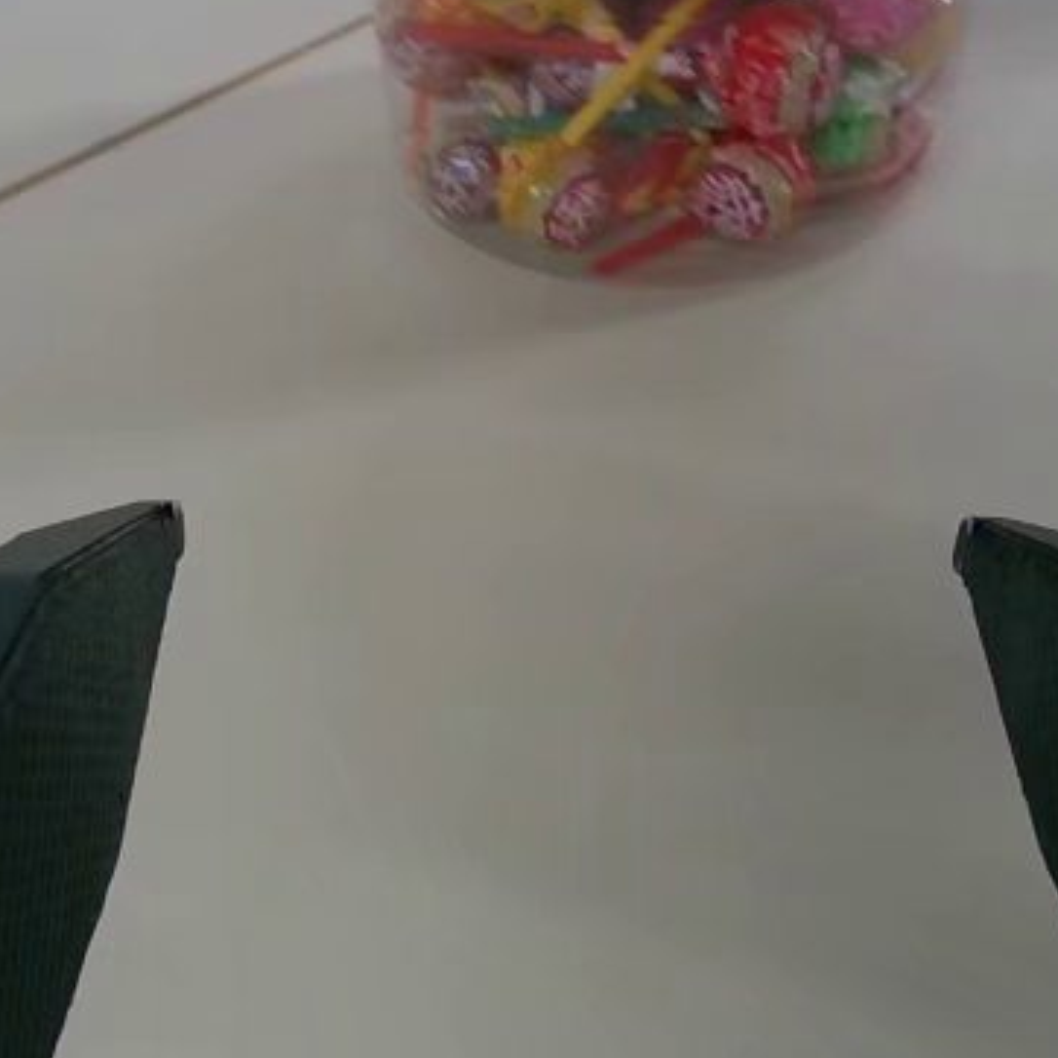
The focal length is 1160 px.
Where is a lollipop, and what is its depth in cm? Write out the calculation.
Location: (775, 65)
Opposite edges: (729, 119), (822, 26)
Apparent size = √((822 - 729)² + (119 - 26)²) = 132 px
Real size ≈ 2.3 cm
Depth = focal length × real size / apparent size = 1160 × 2.3 / 132 = 20.2 cm
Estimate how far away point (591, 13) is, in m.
0.217
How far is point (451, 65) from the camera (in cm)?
23.7
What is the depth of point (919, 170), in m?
0.265
